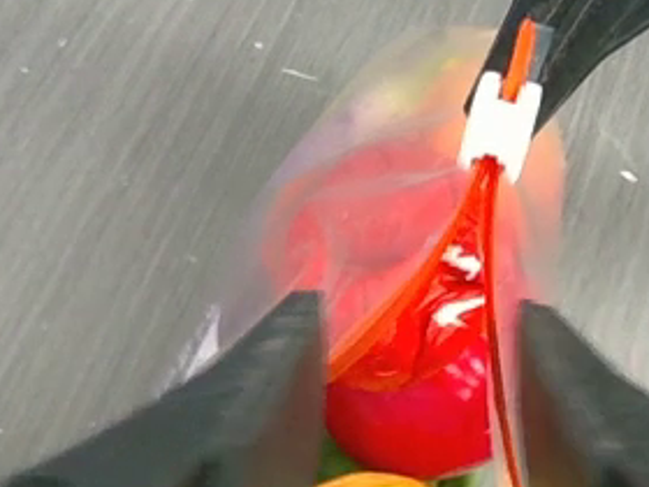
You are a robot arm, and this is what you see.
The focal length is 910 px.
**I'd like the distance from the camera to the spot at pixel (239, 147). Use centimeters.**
Somewhere near 42.9 cm.

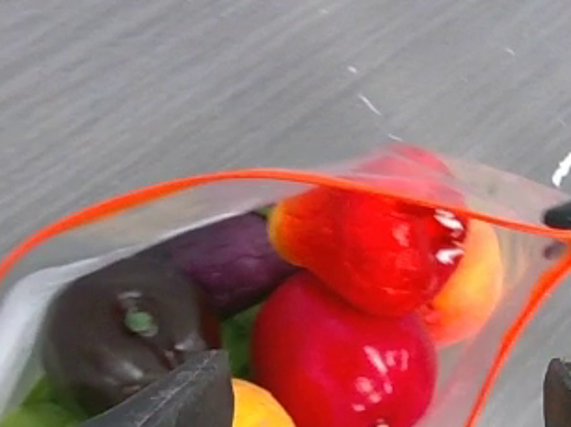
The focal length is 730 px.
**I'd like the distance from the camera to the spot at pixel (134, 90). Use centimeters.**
Somewhere near 43.7 cm.

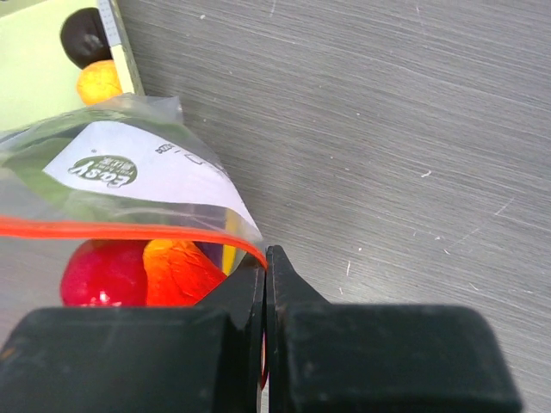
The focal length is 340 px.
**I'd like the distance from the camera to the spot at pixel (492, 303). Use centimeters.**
Somewhere near 37.0 cm.

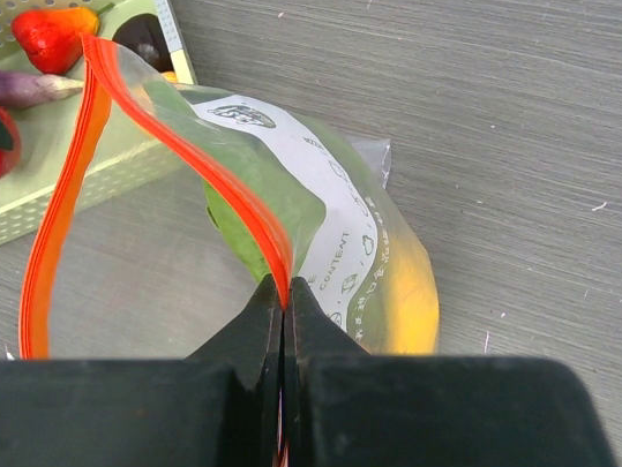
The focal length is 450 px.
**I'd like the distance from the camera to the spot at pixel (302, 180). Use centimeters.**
Somewhere near 16.8 cm.

